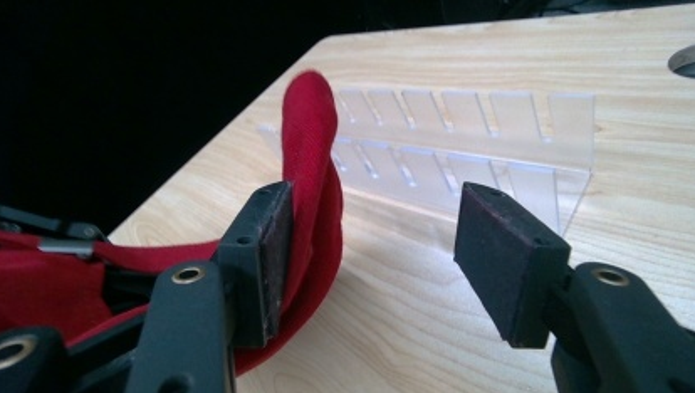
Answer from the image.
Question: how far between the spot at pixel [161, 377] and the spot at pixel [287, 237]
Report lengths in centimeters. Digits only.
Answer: 5.4

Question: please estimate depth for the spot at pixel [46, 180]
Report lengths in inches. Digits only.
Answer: 29.9

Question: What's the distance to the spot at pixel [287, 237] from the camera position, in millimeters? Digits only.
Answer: 100

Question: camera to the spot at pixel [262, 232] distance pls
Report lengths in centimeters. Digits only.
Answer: 7.8

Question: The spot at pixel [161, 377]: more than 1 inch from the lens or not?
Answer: Yes

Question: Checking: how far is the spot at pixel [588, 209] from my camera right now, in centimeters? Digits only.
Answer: 24.1

